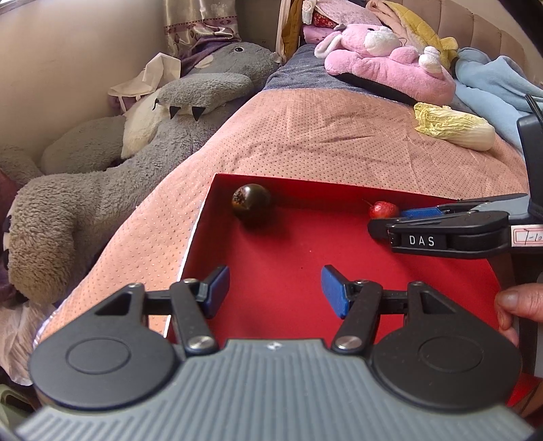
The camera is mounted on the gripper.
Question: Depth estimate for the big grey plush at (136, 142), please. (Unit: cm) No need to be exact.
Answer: 73 centimetres.

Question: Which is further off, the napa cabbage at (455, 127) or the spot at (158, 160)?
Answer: The spot at (158, 160).

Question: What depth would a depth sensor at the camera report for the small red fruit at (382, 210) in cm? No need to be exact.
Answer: 23 centimetres.

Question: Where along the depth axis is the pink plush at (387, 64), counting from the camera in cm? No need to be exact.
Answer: 51 centimetres.

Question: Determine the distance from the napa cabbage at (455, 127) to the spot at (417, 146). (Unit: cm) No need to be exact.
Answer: 13 centimetres.

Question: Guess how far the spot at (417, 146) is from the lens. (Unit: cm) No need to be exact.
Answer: 39 centimetres.

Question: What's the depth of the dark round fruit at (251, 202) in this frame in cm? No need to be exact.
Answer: 21 centimetres.

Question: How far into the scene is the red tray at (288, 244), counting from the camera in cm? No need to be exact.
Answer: 22 centimetres.

